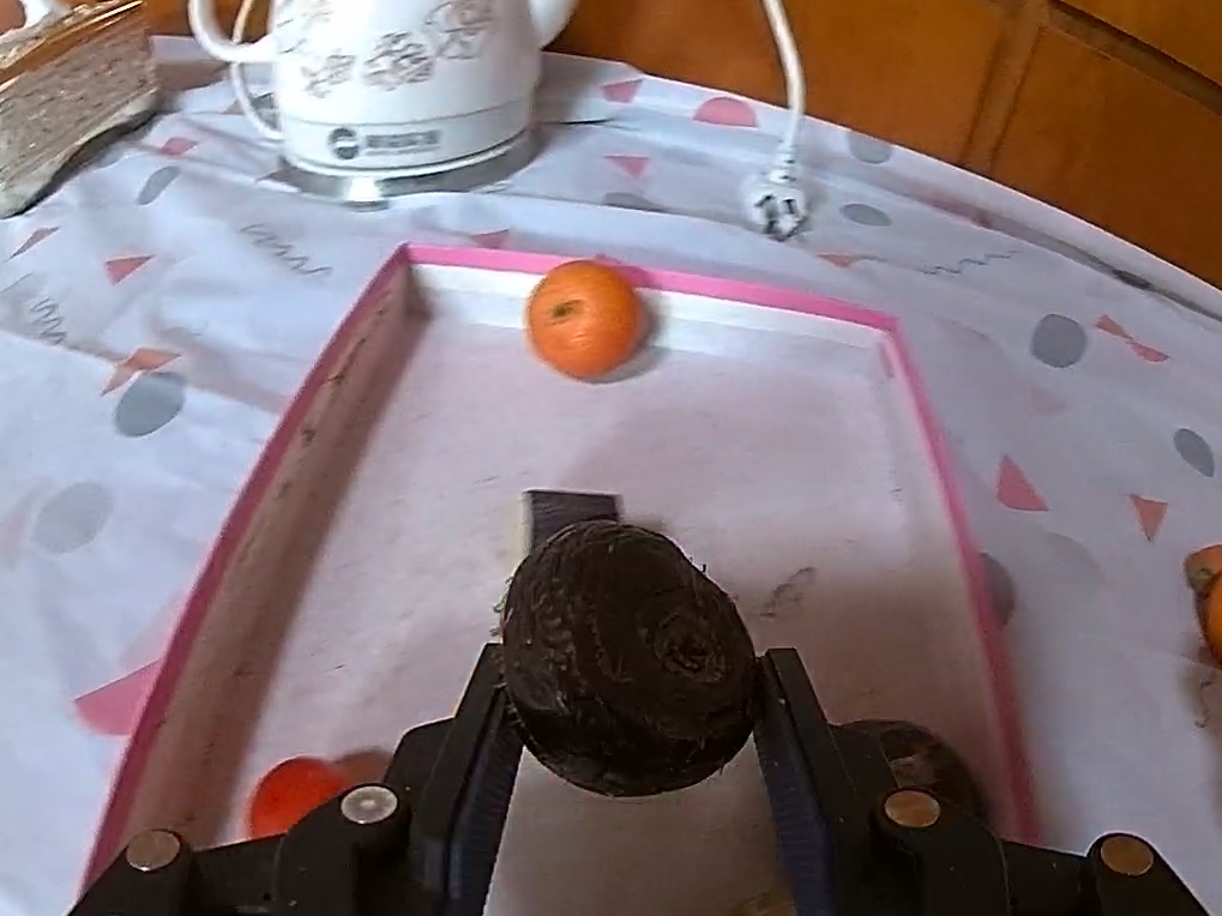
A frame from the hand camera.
need width of the orange at <585, 313>
Answer: About 0.04 meters.
In this image, which is closer: the white kettle or the orange at <585, 313>?
Answer: The orange.
